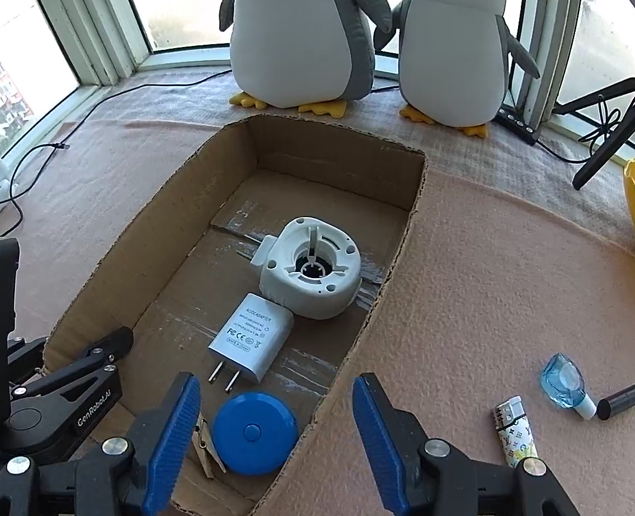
Can you tell me whether the blue disc at pixel column 254, row 431 or the pink-covered table at pixel column 498, row 249 is closer to the camera? Answer in a sentence. It looks like the blue disc is nearer.
Is it the open brown cardboard box at pixel column 391, row 272 or pixel column 63, row 126 that's farther from the camera? Tell me briefly. Pixel column 63, row 126, I'd say.
Compute the depth of pixel column 426, row 75 in camera coordinates. Answer in a sentence. It's about 0.320 metres away.
Depth reading at pixel column 49, row 371? Answer in a sentence. The camera is 0.162 metres from pixel column 49, row 371.
Looking at this photo, what's the depth of pixel column 489, row 90? Answer in a sentence. Its depth is about 0.305 metres.
